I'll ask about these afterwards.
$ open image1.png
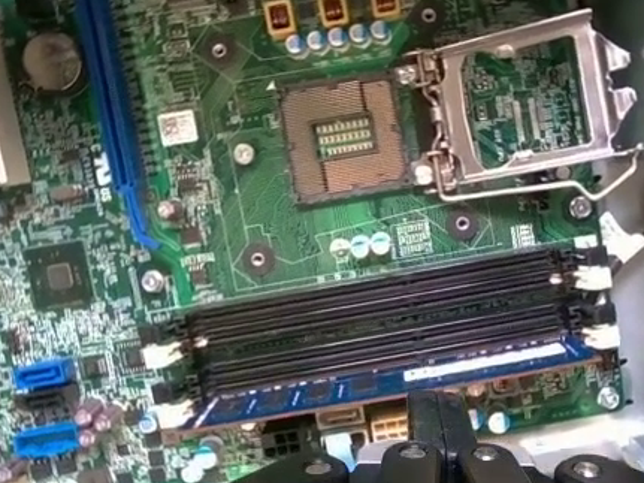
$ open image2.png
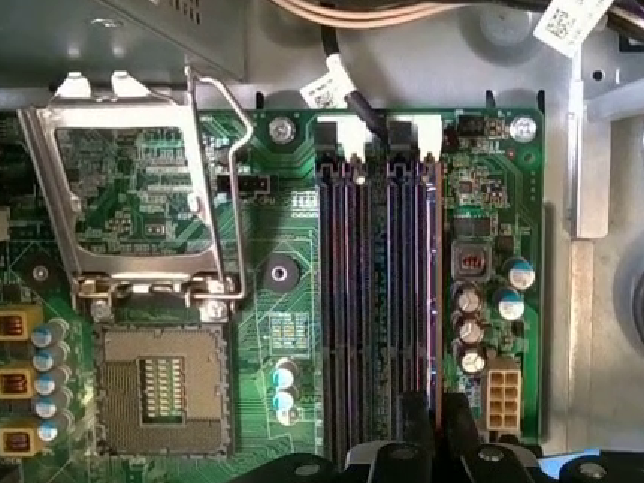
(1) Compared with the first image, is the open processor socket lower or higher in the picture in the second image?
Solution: Lower
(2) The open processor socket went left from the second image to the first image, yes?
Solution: No
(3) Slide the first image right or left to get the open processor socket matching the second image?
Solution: Left
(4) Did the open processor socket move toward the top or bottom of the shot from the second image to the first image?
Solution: Top
